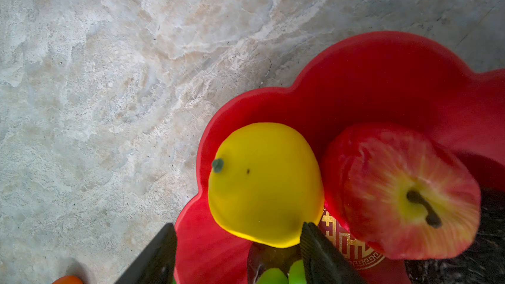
Are the parallel jaws to the left of the shallow red flower-shaped fruit bowl at 376,68?
Yes

Toward which side of the frame must the glossy yellow plastic lemon at 265,185 be moved to get to the shallow red flower-shaped fruit bowl at 376,68? Say left or right.
Right

If the robot picked up the glossy yellow plastic lemon at 265,185, which way would it have to carry it in the image to reach the shallow red flower-shaped fruit bowl at 376,68, down or up?
Up

